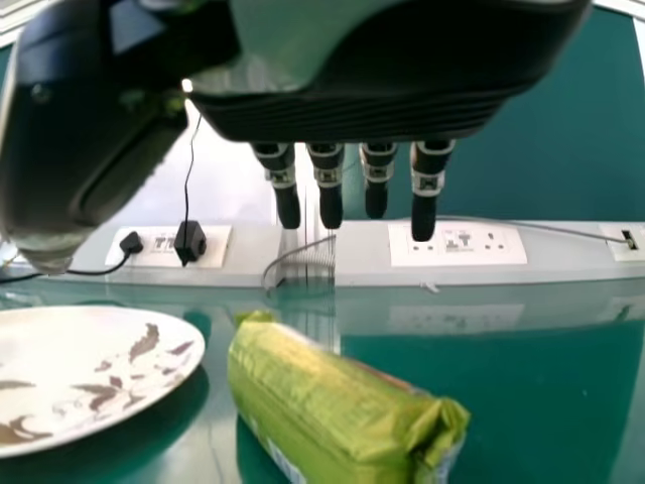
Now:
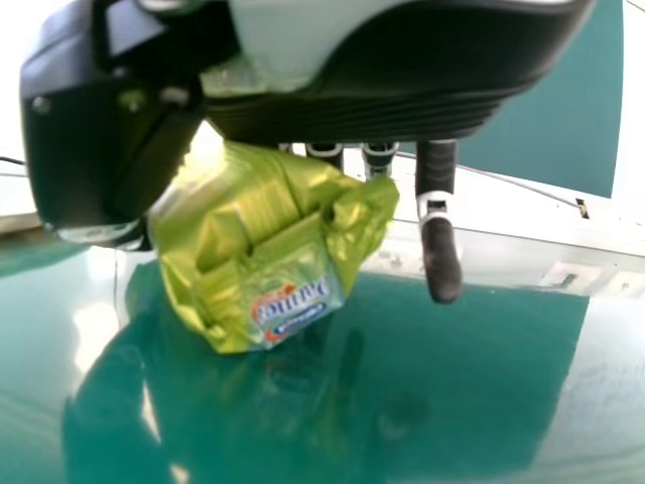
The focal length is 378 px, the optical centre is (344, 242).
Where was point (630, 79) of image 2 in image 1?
out of view
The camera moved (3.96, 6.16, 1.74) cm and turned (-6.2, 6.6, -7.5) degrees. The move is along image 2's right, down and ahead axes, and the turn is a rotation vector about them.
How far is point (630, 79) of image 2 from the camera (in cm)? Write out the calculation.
Match in image 1: out of view, so can't triangulate
Depth ≈ 61.2 cm
